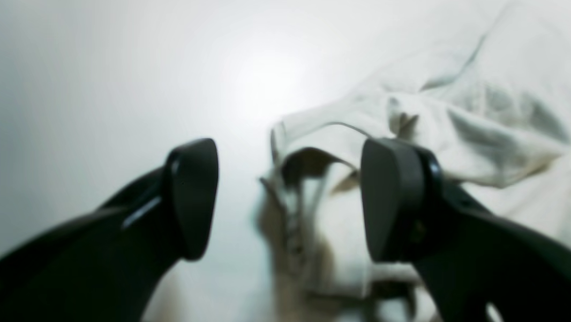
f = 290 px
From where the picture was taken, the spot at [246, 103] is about twenty-two centimetres away.
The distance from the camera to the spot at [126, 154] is nineteen centimetres.
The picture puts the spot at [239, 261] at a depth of nineteen centimetres.
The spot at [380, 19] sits twenty-seven centimetres from the camera.
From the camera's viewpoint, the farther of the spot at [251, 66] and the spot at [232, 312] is the spot at [251, 66].
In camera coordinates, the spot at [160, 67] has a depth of twenty-two centimetres.
